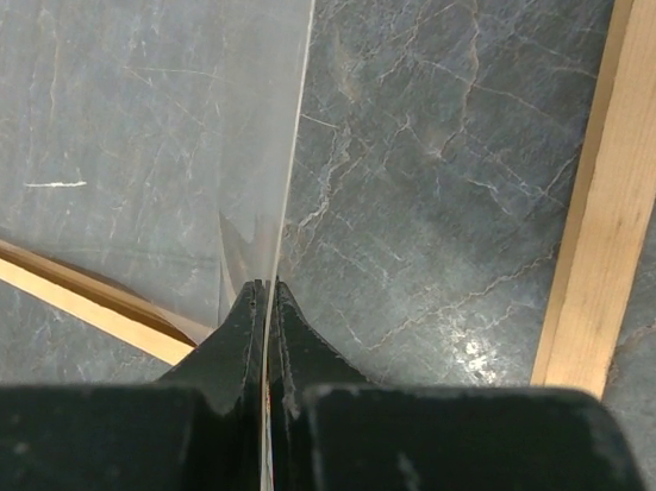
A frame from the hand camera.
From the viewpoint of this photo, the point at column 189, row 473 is 0.034 meters away.
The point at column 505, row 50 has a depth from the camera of 0.165 meters.
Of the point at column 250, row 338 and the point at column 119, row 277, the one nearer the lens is the point at column 250, row 338.
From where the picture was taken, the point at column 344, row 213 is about 0.205 meters away.
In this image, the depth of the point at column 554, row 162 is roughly 0.165 meters.
